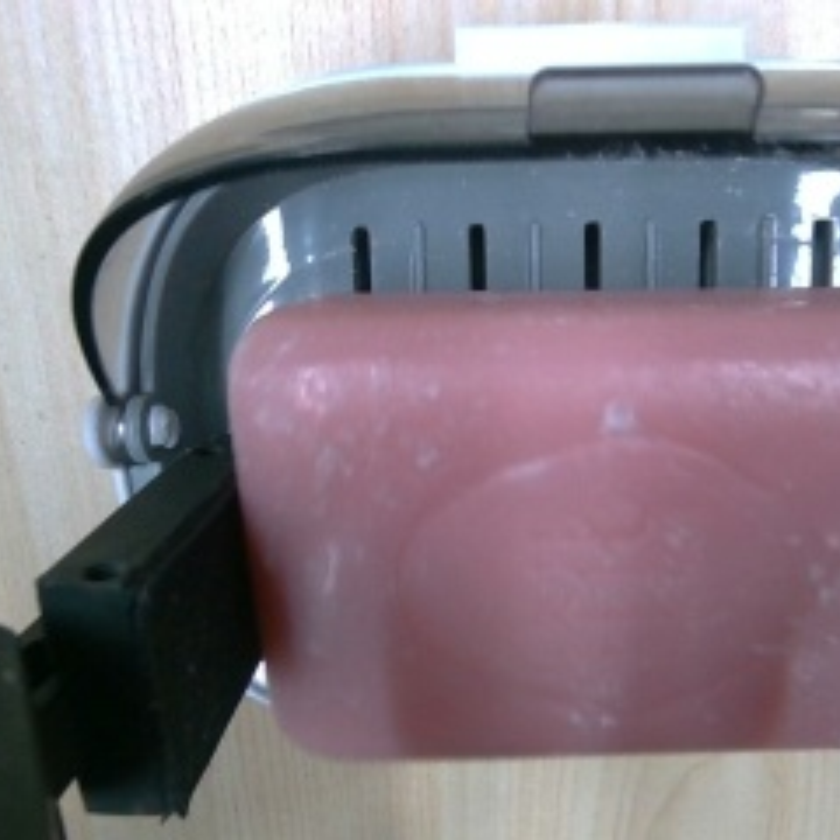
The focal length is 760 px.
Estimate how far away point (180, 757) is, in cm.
6.9
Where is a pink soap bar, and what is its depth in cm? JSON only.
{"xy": [603, 498], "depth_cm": 7.4}
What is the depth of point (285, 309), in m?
0.07
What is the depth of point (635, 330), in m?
0.07
